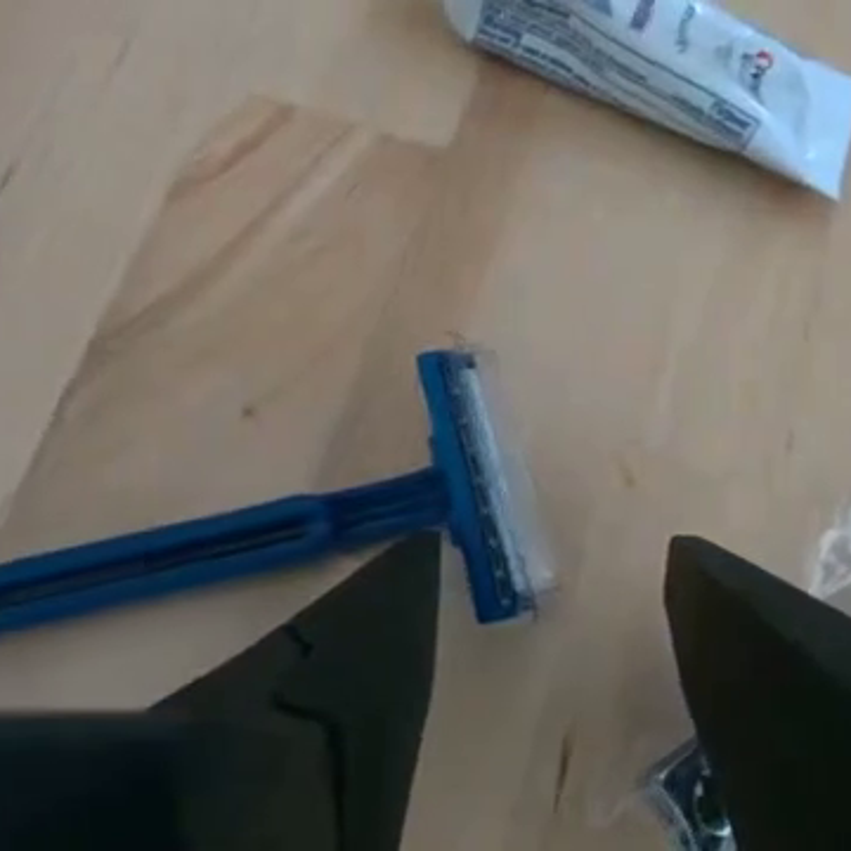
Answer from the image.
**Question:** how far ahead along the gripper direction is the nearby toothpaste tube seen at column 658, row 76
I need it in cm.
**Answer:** 5.7

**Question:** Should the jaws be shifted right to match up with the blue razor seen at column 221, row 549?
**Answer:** No.

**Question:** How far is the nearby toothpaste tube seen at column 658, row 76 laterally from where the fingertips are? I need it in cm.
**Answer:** right 1.9

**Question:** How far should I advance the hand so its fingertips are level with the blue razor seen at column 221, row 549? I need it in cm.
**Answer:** 1.0

